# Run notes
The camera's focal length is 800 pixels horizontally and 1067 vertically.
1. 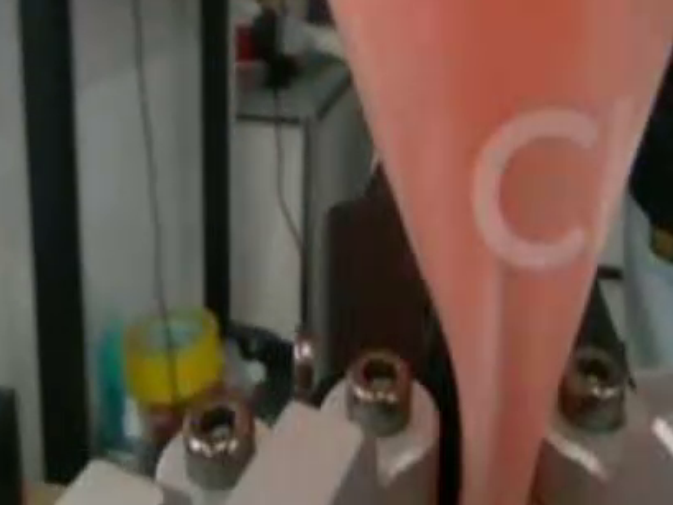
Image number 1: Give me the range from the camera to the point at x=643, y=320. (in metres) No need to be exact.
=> 1.0 metres
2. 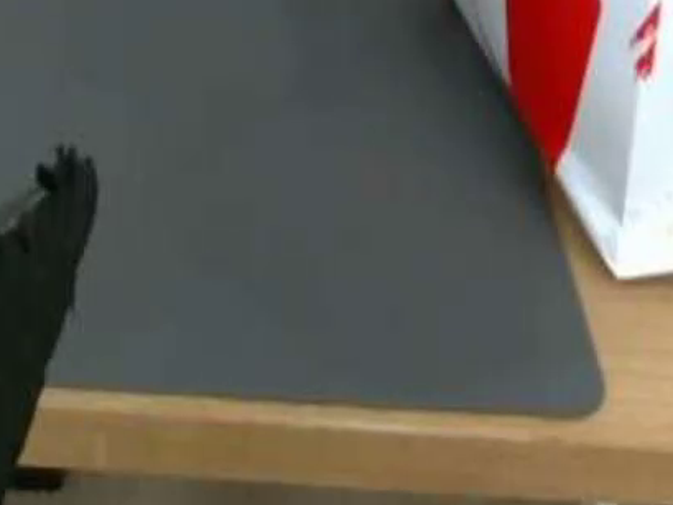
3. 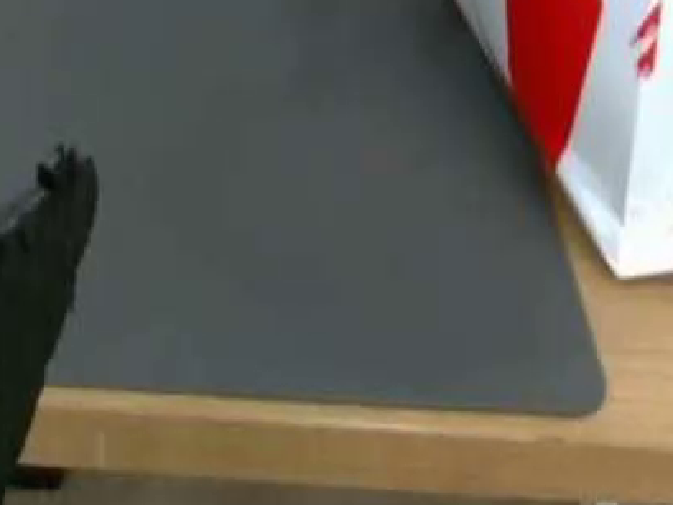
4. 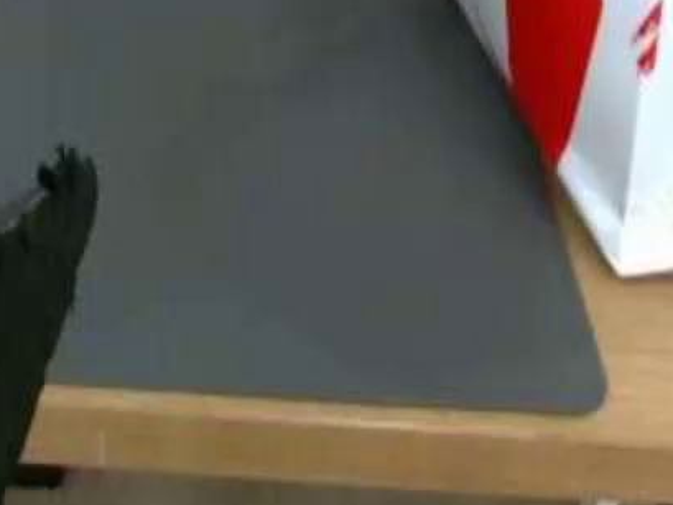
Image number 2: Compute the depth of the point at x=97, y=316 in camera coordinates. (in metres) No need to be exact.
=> 0.3 metres
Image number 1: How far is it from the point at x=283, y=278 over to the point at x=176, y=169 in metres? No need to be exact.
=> 0.7 metres
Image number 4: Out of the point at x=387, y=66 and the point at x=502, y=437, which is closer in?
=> the point at x=502, y=437
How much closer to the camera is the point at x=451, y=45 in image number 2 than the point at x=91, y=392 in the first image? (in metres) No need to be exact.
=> 0.5 metres
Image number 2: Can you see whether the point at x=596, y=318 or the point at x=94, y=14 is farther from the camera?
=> the point at x=94, y=14
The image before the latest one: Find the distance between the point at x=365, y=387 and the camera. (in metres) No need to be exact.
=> 0.3 metres
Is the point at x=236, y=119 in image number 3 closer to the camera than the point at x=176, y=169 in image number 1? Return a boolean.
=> true
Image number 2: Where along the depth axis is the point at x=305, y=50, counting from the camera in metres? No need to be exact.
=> 0.5 metres
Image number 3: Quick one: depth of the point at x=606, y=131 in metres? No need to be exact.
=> 0.3 metres
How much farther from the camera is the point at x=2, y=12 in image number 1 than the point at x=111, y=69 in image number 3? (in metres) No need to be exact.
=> 0.4 metres
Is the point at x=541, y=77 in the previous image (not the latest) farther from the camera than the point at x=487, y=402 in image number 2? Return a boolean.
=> true
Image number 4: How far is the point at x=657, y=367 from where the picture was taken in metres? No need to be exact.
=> 0.3 metres
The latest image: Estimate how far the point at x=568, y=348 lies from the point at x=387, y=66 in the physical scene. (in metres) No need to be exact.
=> 0.2 metres
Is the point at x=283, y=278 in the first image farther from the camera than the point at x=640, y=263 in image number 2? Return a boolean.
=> true
